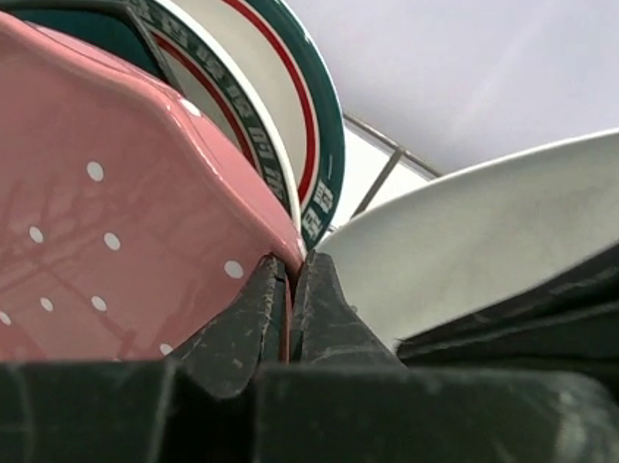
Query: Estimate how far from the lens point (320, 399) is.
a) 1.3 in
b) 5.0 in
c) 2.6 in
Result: a
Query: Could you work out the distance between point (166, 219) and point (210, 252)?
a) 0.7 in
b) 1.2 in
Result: a
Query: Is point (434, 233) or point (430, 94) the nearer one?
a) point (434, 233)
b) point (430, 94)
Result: a
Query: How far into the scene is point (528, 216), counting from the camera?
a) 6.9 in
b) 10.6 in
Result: b
